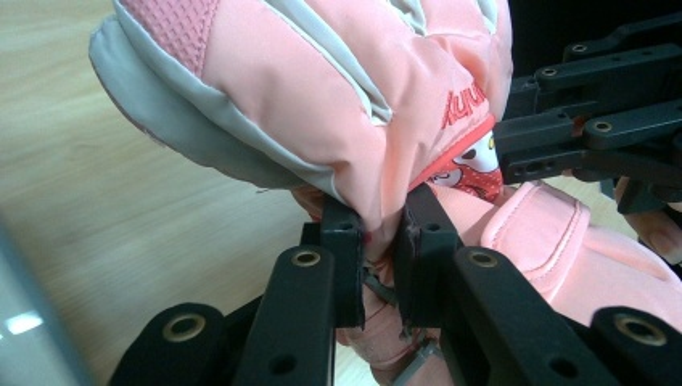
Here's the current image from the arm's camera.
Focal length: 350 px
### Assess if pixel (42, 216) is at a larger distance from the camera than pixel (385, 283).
yes

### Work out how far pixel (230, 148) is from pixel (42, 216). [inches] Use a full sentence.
In the real scene, pixel (230, 148) and pixel (42, 216) are separated by 8.3 inches, point to point.

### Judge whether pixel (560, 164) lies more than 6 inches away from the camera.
no

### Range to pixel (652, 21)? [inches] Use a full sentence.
The distance from the camera to pixel (652, 21) is 5.7 inches.

